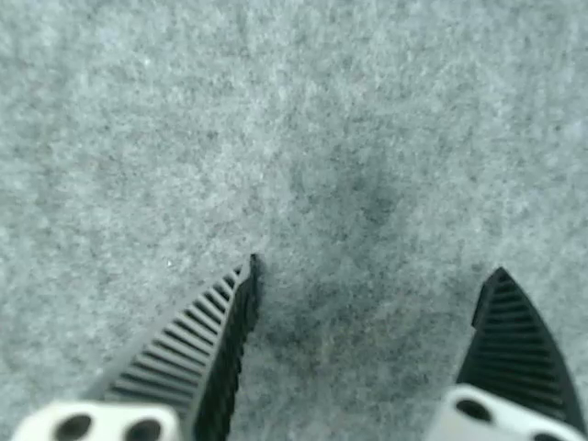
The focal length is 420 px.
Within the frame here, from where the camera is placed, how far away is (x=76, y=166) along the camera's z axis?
0.361 ft

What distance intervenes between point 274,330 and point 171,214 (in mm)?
49

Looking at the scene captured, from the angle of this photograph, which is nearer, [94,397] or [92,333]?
[94,397]

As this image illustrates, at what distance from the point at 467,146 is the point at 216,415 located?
0.106 metres

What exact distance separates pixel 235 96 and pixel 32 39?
0.051 metres

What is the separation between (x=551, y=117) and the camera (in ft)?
0.451

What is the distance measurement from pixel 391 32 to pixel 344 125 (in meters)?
0.029

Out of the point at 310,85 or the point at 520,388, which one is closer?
the point at 520,388

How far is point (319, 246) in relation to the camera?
13.0 cm

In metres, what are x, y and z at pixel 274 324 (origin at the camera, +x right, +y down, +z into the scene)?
(-0.004, 0.034, 0.132)

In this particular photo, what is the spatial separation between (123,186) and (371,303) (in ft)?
0.278

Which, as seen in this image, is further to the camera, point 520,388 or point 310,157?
point 310,157

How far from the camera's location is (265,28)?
113 mm

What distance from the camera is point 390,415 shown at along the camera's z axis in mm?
149

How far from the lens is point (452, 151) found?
133 millimetres

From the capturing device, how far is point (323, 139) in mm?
123

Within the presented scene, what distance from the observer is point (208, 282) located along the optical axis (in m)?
0.110

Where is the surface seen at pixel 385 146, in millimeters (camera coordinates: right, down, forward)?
(30, -21, 128)

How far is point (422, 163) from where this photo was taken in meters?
0.131

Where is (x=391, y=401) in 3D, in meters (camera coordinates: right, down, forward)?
(0.037, 0.065, 0.148)

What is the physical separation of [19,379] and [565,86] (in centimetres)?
18.9
